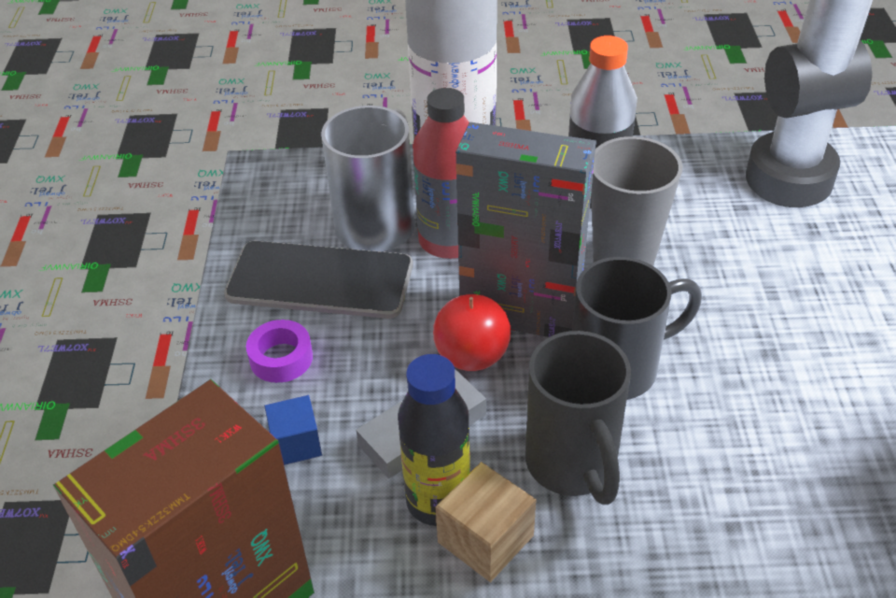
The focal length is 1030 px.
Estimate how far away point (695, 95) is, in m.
2.655
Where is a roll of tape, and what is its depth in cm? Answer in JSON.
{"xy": [283, 364], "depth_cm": 79.7}
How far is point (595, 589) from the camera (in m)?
0.678
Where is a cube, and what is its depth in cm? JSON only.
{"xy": [485, 520], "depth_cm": 66.2}
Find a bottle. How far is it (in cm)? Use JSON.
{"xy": [432, 435], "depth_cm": 64.4}
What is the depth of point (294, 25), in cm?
294.7
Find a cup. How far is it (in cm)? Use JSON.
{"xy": [632, 211], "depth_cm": 80.1}
